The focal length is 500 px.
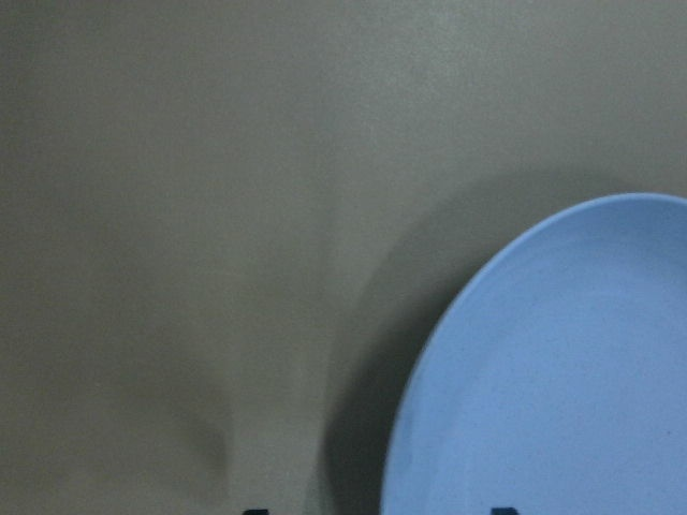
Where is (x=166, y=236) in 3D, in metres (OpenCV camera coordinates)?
(-0.058, -0.008, 0.164)

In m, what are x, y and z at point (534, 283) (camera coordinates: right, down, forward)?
(0.075, 0.009, 0.197)

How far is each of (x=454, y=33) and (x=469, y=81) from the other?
20 millimetres

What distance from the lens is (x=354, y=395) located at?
179 mm

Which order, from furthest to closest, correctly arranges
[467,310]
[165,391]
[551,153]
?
[551,153] → [467,310] → [165,391]

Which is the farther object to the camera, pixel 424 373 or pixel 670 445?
pixel 670 445

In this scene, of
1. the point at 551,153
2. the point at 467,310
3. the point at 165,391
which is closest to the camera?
the point at 165,391

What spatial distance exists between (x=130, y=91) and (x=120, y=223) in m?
0.044

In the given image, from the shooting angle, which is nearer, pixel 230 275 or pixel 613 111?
pixel 230 275

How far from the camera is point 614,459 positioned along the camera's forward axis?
0.207 meters

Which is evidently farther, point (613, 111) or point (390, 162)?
point (613, 111)

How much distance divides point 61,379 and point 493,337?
14.9 centimetres

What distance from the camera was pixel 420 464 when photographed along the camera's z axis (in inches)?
6.97

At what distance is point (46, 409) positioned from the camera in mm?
151

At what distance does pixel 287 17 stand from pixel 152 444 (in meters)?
0.153

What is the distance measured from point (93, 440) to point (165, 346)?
0.115 feet

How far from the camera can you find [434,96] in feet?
0.639

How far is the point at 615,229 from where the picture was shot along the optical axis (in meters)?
0.201

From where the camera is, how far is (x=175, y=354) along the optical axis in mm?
162

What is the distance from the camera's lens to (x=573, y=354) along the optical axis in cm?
20.4

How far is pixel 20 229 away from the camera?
0.497ft

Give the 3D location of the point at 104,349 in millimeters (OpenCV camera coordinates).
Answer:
(-75, 28, 156)

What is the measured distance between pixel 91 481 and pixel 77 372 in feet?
0.111
